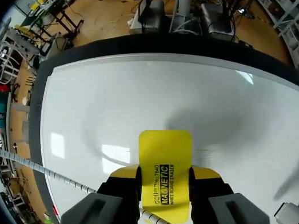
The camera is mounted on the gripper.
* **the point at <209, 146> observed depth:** 156 millimetres
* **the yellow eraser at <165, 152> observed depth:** 94 millimetres
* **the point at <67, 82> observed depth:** 217 millimetres
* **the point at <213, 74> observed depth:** 167 millimetres
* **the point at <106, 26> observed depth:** 1194 millimetres
